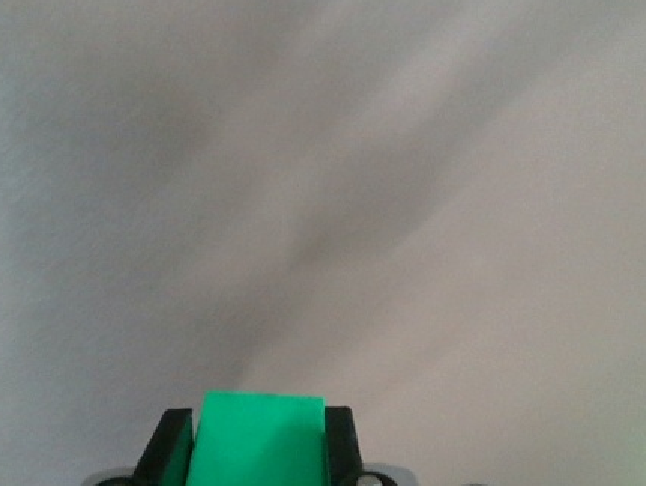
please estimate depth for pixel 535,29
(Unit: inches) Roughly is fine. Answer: ~8 inches
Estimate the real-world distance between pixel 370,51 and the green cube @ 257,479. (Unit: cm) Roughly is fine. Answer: ~13 centimetres
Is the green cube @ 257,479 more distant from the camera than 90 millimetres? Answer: Yes
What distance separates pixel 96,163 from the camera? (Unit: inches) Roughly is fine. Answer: ~8 inches
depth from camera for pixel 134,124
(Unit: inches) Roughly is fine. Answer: ~7 inches
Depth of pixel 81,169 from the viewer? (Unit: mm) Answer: ~191 millimetres
